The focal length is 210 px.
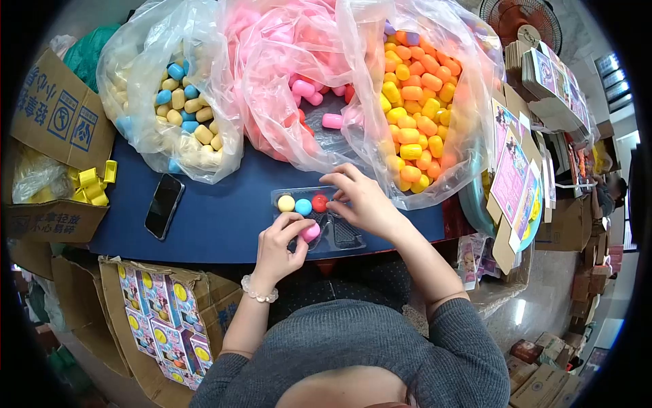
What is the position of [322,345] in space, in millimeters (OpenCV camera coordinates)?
(-4, 196, 226)

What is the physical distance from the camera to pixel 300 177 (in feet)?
1.380

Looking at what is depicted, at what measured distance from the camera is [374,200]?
11.39 inches

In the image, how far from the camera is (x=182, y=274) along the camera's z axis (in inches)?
14.85

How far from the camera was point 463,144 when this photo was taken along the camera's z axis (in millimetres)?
303

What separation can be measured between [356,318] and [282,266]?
146mm

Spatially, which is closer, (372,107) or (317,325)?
(317,325)

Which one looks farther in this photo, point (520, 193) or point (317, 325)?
point (520, 193)

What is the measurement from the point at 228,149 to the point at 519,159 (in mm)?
607

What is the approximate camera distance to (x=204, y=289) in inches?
15.04

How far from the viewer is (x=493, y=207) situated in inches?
11.44

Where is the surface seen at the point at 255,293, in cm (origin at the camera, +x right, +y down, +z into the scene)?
(-11.9, 16.5, 31.8)

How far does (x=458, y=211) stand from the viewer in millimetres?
459

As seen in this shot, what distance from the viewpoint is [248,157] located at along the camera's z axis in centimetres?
41.9

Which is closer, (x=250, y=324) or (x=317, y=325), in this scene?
(x=317, y=325)

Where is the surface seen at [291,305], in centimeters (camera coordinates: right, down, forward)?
(-7.9, 25.5, 44.2)

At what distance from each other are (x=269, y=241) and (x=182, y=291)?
0.338 meters

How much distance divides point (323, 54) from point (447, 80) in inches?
10.53

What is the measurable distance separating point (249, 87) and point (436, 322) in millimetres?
509

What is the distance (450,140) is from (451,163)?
0.048 m

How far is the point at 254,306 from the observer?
0.321 metres
